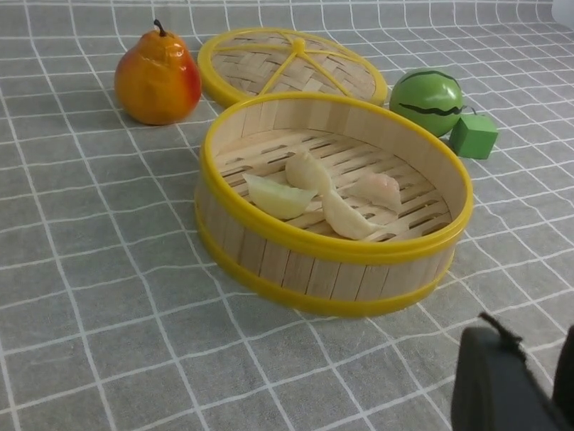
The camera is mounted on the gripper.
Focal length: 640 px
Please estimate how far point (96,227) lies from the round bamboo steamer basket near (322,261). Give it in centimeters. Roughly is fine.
19
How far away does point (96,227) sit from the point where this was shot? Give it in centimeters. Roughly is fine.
50
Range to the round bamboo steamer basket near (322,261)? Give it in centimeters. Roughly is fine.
44
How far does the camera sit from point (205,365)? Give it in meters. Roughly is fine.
0.42
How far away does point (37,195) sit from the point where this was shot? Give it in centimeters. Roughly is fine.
52
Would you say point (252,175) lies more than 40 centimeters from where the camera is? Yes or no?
Yes.
